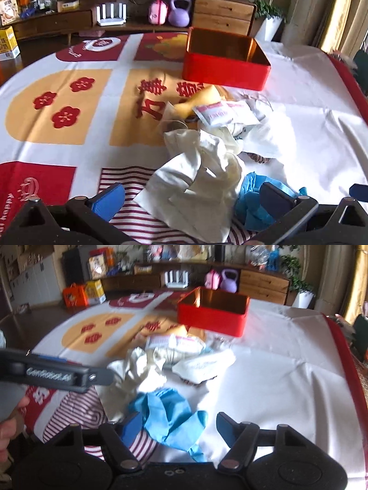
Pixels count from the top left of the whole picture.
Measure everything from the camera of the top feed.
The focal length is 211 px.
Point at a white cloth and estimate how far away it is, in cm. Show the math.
Position in the image: (200, 177)
Opposite edges: (175, 229), (218, 136)
Size in the image = √((218 − 175)² + (229 − 136)²) = 102 px
Physical size ≈ 11.5 cm
Depth = focal length × physical size / size in the image = 211 × 11.5 / 102 = 23.8 cm
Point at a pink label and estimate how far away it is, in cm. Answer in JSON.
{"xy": [214, 114], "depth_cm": 27.2}
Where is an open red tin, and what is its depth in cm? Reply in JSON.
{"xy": [224, 74], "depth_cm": 41.2}
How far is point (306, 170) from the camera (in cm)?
29.7
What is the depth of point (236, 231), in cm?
20.0
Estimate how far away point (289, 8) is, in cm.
156.1
